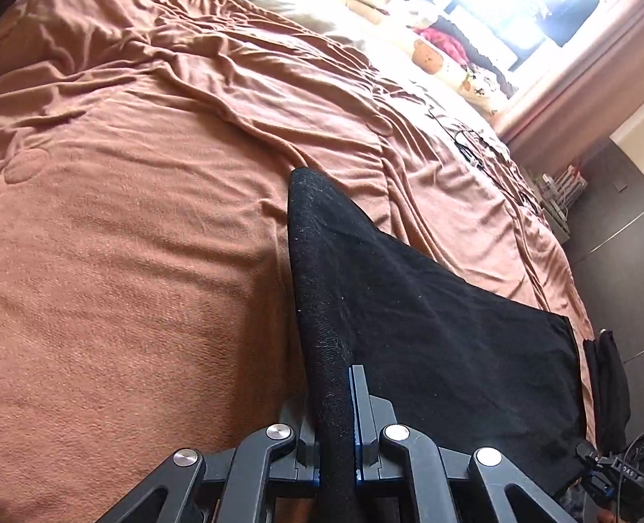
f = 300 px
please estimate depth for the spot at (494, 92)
132.4 cm
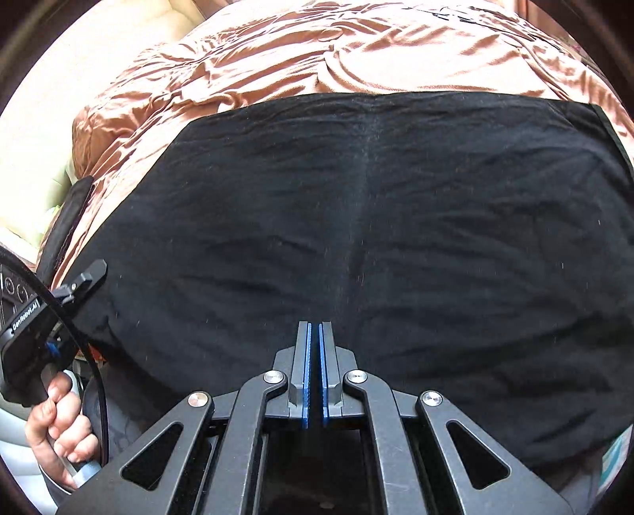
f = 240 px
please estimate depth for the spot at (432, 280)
10.8 cm
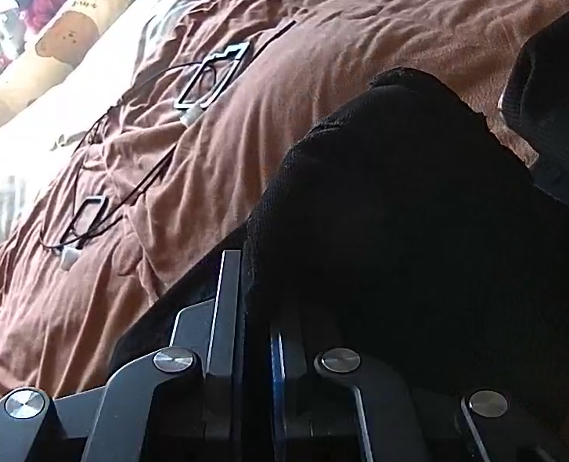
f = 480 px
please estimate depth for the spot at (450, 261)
12.2 cm
